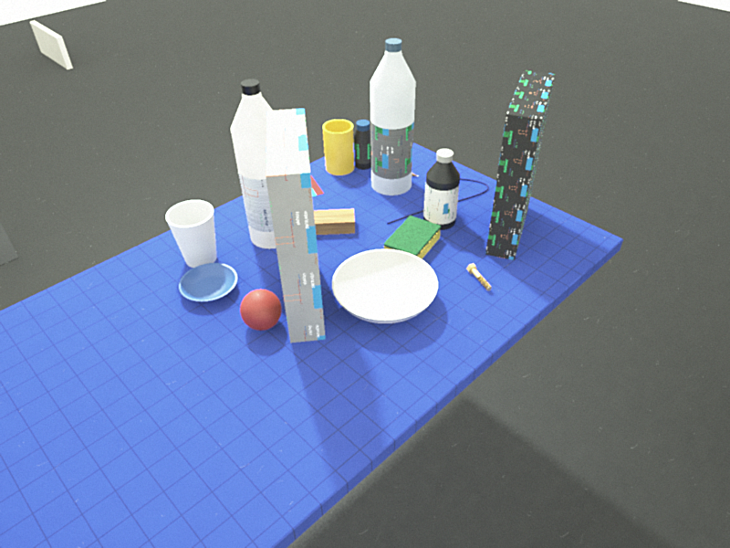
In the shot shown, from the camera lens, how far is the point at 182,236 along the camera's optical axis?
102.5 cm

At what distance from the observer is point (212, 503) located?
73.6 cm

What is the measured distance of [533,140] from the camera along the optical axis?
36.45 inches

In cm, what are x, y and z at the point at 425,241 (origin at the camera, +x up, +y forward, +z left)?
(6.0, 108.5, -11.3)

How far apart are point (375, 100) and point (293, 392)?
0.592 m

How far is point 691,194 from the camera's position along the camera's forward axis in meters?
2.555

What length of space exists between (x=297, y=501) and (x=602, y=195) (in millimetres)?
2231

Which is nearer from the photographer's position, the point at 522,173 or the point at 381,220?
the point at 522,173

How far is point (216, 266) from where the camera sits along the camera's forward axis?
3.485 ft

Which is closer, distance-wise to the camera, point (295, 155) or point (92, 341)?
point (295, 155)

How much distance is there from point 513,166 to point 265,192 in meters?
0.431

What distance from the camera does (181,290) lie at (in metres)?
1.008

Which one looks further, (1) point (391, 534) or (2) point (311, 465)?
(1) point (391, 534)

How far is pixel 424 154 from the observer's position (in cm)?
138.6

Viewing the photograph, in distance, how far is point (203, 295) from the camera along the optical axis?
3.353ft

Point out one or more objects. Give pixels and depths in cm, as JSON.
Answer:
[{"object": "bolt", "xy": [478, 276], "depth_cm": 103.6}, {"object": "sponge", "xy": [413, 237], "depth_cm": 109.6}, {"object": "bowl", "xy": [208, 282], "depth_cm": 104.7}, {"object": "box", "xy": [294, 222], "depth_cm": 78.7}]

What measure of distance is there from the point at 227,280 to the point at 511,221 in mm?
517

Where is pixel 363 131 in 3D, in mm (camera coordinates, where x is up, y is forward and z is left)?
(312, 1285, 3)
